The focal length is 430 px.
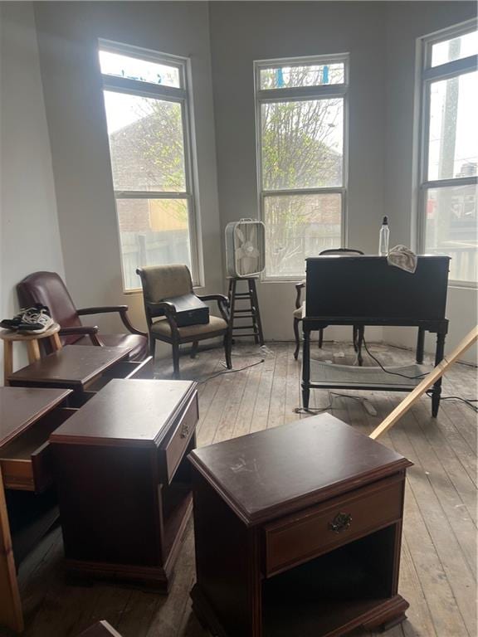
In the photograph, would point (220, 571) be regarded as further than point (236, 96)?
No

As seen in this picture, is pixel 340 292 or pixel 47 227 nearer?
pixel 340 292

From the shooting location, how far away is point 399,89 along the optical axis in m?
3.87

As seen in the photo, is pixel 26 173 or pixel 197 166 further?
pixel 197 166

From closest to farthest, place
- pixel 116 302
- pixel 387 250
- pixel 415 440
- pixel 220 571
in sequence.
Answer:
pixel 220 571
pixel 415 440
pixel 387 250
pixel 116 302

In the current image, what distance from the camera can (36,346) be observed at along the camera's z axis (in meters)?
2.33

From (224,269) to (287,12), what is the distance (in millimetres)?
2448

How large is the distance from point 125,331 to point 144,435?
2.59 m

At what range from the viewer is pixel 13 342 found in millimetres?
2656

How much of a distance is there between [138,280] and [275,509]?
3221 millimetres

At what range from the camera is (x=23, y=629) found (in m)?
1.35

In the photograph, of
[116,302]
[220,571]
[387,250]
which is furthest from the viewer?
[116,302]

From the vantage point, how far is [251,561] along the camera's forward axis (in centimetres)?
108

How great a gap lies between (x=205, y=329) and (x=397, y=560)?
7.91 feet

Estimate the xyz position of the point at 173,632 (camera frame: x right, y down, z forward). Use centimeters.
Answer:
(-20, 98, 134)

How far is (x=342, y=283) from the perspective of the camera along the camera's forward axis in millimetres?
2654

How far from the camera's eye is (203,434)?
256cm

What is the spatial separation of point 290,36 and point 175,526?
4.22 meters

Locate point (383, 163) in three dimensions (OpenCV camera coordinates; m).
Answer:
(1.40, -1.49, 4.11)

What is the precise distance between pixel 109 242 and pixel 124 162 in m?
0.74

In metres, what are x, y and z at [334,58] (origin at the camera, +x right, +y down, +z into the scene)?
(0.90, -2.46, 4.04)

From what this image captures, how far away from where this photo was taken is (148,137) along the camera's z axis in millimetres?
3895

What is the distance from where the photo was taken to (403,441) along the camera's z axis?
243 cm
